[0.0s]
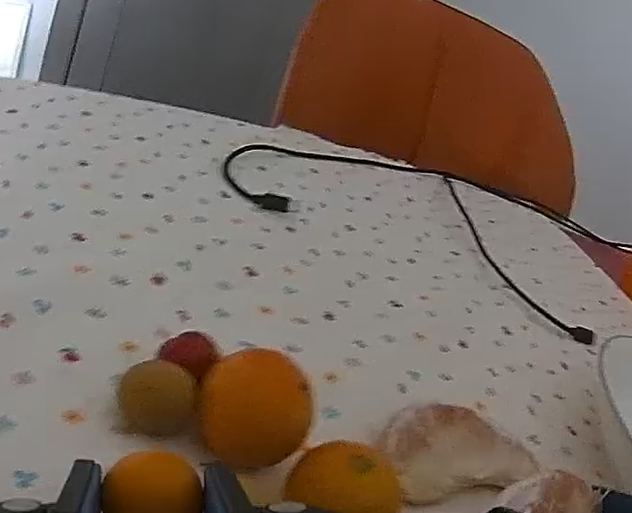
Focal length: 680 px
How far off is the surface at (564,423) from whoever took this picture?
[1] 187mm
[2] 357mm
[2]
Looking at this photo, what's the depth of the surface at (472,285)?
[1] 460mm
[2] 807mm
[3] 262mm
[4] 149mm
[1]
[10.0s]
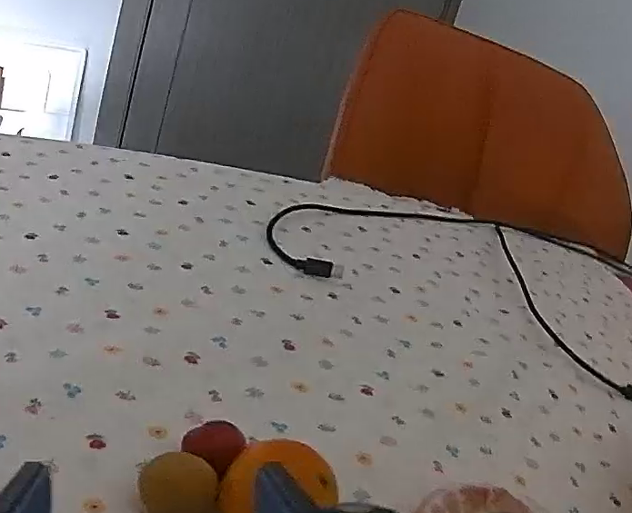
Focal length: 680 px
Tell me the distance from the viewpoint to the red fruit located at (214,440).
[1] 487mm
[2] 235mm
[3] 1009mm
[2]
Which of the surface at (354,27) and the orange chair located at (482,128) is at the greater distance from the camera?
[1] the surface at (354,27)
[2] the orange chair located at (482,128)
[1]
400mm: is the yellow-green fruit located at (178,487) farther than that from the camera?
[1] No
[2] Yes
[1]
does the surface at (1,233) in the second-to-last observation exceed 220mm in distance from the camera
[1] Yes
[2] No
[1]
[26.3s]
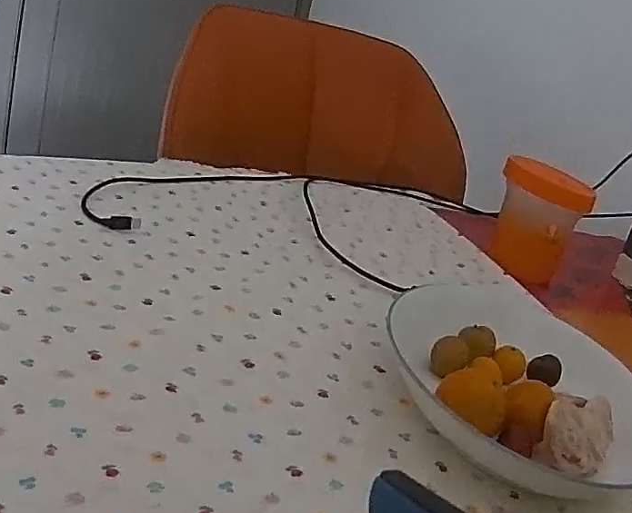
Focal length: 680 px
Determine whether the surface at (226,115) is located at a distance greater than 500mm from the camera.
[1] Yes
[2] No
[1]
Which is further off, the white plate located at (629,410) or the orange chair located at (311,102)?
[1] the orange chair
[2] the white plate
[1]
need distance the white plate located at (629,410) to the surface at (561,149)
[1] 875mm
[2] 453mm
[1]
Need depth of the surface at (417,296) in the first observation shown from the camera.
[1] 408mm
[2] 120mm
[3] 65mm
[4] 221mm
[1]
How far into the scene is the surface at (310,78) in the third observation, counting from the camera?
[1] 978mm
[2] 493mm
[1]
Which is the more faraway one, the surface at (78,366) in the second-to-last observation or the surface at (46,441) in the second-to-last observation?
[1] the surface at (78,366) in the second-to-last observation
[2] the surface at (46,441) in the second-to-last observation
[1]
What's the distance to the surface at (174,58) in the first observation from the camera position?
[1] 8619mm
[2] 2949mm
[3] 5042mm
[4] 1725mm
[4]
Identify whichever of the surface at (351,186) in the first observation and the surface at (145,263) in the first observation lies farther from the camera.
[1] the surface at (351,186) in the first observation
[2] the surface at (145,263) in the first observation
[1]
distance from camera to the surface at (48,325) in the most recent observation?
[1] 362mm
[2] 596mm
[1]
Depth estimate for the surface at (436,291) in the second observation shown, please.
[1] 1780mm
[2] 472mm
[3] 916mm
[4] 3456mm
[2]
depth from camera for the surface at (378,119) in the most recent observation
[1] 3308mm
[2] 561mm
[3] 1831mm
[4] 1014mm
[4]
